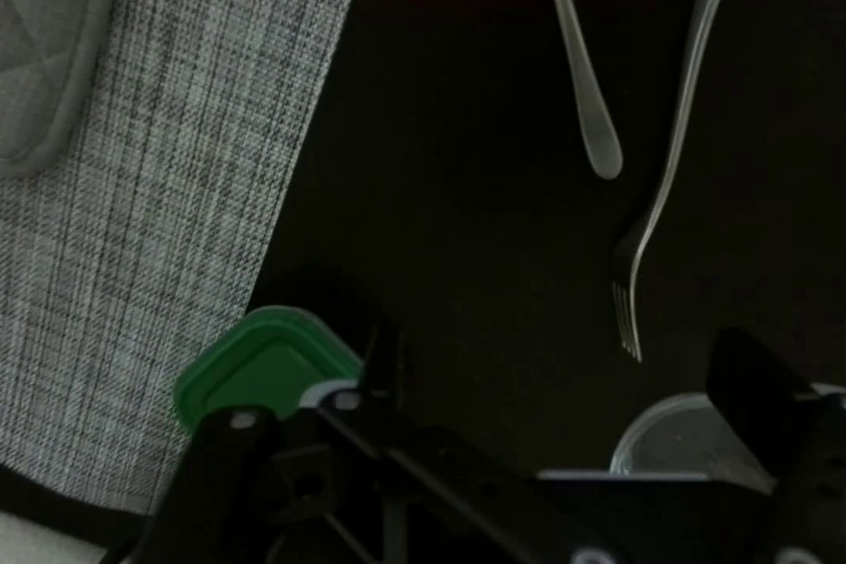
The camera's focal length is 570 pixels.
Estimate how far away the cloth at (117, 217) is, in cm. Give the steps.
Real size ≈ 12.4 cm
Edge pixels: (3, 178), (258, 265)
Size in the image = √((258 - 3)² + (265 - 178)²) = 269 px
Distance = focal length × real size / size in the image = 570 × 12.4 / 269 = 26.3 cm
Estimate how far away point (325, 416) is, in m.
0.111
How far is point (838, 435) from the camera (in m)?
0.099
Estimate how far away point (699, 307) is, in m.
0.273
